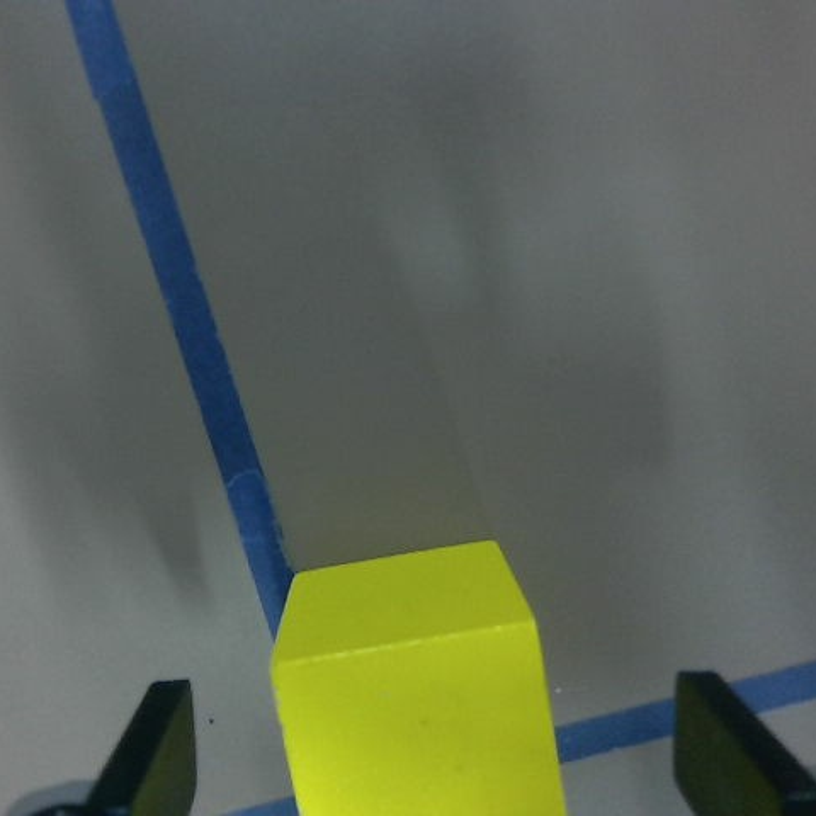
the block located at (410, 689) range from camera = 15 cm
